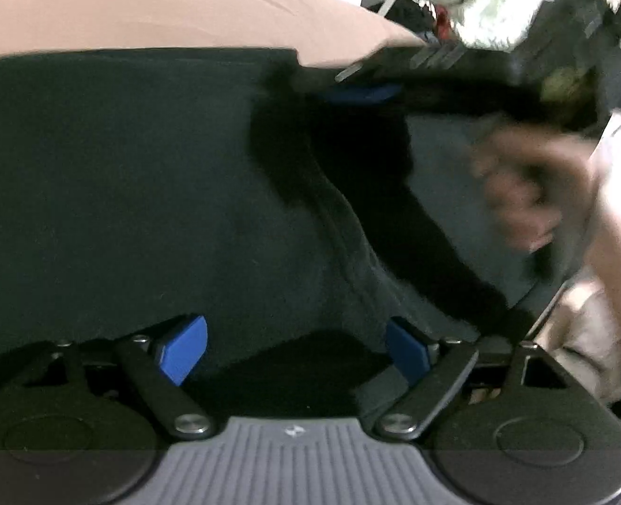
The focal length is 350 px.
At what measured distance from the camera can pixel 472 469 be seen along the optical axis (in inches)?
1.93

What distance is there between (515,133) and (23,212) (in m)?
0.250

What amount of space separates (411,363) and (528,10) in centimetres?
133.8

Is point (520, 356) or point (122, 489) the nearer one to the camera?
point (122, 489)

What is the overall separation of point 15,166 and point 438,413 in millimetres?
200

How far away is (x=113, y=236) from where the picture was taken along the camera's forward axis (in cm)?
14.6

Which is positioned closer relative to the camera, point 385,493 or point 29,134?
point 385,493

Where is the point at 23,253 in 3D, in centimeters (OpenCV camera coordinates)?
(-13.0, 0.1, 12.0)

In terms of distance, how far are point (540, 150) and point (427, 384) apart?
14.0cm

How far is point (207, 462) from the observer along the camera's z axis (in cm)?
5.3

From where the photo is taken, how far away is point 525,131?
0.150m

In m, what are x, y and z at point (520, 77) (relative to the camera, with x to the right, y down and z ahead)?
(0.101, -0.082, 0.129)

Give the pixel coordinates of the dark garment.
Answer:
[100, 194]

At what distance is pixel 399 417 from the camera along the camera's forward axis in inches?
2.65

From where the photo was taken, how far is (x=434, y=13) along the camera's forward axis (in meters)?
0.952

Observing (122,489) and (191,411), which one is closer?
(122,489)

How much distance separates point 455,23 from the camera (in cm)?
94.1

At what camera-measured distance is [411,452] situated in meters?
0.056
